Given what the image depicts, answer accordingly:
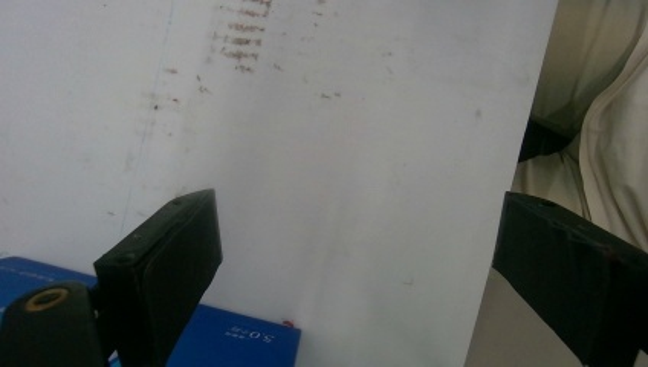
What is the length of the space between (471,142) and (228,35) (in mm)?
214

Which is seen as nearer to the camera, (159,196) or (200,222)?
(200,222)

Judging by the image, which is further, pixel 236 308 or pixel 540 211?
pixel 236 308

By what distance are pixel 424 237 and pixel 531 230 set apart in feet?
0.631

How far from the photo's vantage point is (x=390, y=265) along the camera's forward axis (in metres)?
0.268

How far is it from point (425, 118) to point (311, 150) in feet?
0.313

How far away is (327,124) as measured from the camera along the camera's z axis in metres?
0.267

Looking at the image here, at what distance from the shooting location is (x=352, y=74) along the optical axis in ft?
0.872

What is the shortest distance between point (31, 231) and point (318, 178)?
0.244 meters

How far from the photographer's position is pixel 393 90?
0.872 ft

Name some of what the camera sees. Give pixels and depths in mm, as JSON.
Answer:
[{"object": "box", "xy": [231, 338], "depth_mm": 236}]

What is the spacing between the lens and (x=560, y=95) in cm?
40.9

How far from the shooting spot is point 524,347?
35.7 centimetres

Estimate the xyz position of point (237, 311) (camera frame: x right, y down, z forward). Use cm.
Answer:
(-7.1, 10.4, 27.1)

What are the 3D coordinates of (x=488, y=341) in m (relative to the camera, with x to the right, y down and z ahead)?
(0.179, 0.172, 0.359)

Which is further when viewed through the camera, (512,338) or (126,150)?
(512,338)

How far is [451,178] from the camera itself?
26.6 cm

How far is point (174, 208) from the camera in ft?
0.276
